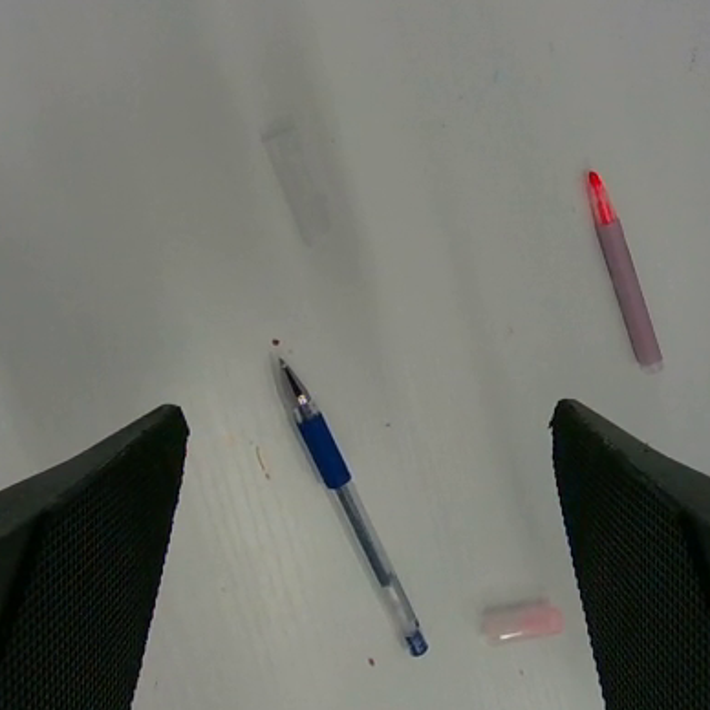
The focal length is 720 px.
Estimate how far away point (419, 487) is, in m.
0.301
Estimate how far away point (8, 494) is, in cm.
9.4
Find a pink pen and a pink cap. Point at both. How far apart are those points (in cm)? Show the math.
Pink pen: at (610, 235), depth ≈ 34.6 cm
Pink cap: at (533, 619), depth ≈ 33.2 cm
Offset across the image ≈ 18.5 cm
Depth offset = 34.6 - 33.2 = 1.4 cm
Straight-line distance = √(offset across the image² + depth offset²) = √(18.5² + 1.4²) = 18.6 cm
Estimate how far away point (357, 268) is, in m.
0.285
